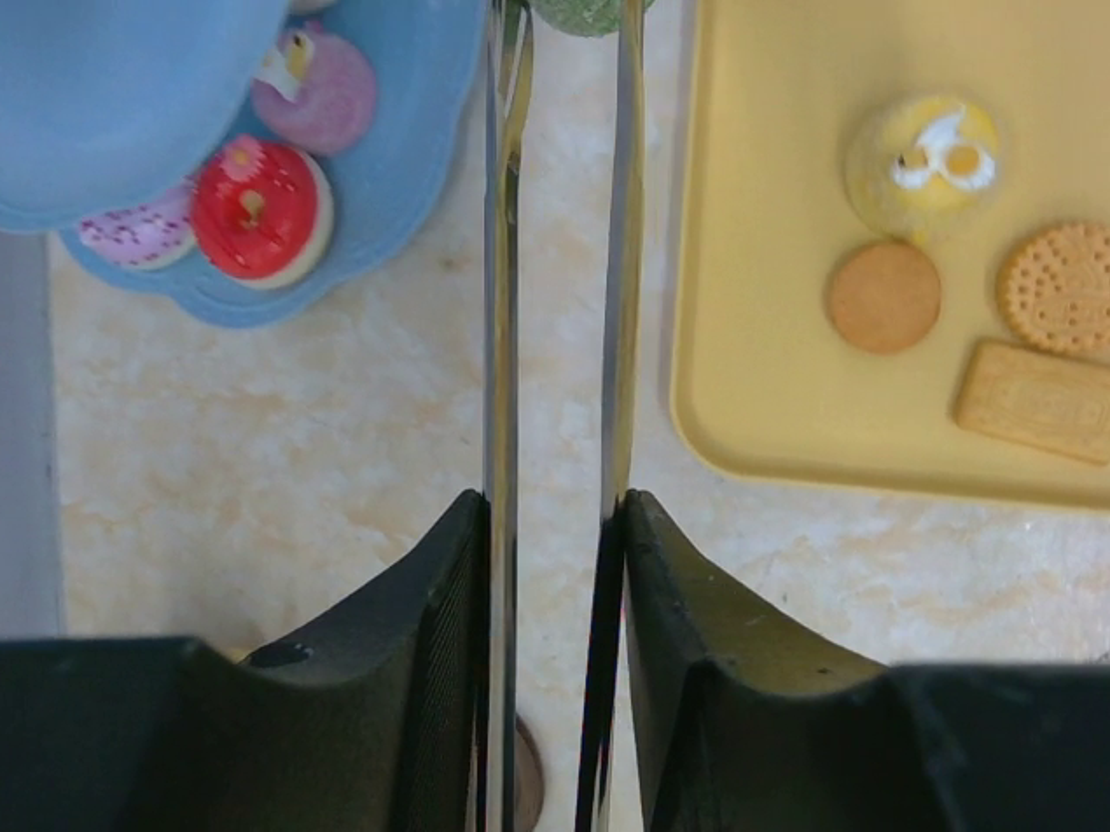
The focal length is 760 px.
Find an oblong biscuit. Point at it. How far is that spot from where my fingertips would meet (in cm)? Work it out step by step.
Where the fingertips would meet: at (556, 511), depth ≈ 14.9 cm
Oblong biscuit: at (1046, 401), depth ≈ 28.2 cm
Ahead = object depth - fingertip depth = 28.2 - 14.9 = 13.3 cm
Right of the fingertips ≈ 18.5 cm
Down from the fingertips ≈ -2.4 cm
Straight-line distance = √(ahead² + right² + down²) = √(13.3² + 18.5² + (-2.4)²) = 22.9 cm
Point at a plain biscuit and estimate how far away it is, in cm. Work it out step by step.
Pixel: (883, 296)
Edges: (825, 297), (941, 297)
Apparent size = 941 - 825 = 116 px
True size ≈ 4.3 cm
Distance from the camera = focal length · true size / apparent size = 760 · 4.3 / 116 = 28.2 cm
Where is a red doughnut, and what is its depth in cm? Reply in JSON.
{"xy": [254, 207], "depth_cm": 33.8}
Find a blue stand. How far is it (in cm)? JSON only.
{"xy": [397, 151], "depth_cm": 35.0}
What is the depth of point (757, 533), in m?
0.33
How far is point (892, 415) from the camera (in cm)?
30.5
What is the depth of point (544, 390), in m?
0.35
